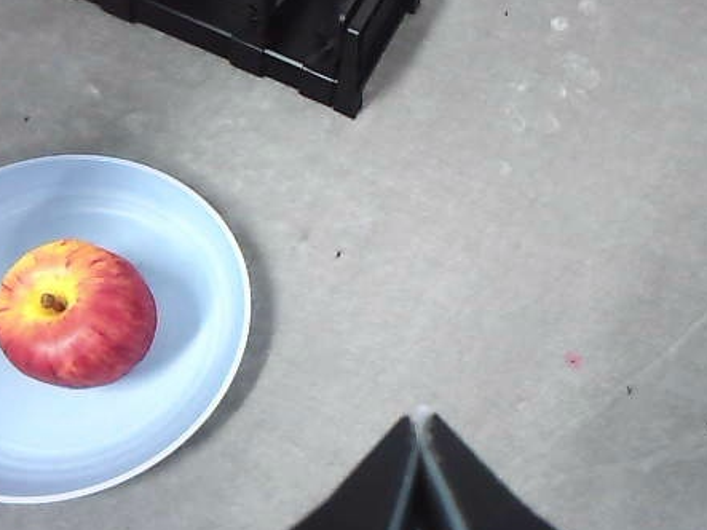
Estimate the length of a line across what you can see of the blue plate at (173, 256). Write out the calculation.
Actual span ≈ 19.7 cm
Opposite edges: (75, 155), (75, 497)
Span in pixels = 497 - 155 = 342 px
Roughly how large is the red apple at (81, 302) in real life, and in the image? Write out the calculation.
Actual span ≈ 6.9 cm
Opposite edges: (42, 381), (108, 250)
Span in pixels = √((108 - 42)² + (381 - 250)²) = 147 px
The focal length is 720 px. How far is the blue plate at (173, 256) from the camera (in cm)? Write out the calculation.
Distance from the camera = focal length · actual span / span in pixels = 720 · 19.7 / 342 = 41.5 cm
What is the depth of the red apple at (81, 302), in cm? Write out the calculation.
Distance from the camera = focal length · actual span / span in pixels = 720 · 6.9 / 147 = 33.8 cm
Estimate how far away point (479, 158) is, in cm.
49.1
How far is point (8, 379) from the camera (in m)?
0.39
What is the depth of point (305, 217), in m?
0.46
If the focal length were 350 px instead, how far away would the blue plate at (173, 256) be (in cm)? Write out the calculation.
Distance from the camera = focal length · actual span / span in pixels = 350 · 19.7 / 342 = 20.2 cm
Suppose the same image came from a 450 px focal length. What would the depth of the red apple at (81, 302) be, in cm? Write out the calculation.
Distance from the camera = focal length · actual span / span in pixels = 450 · 6.9 / 147 = 21.1 cm
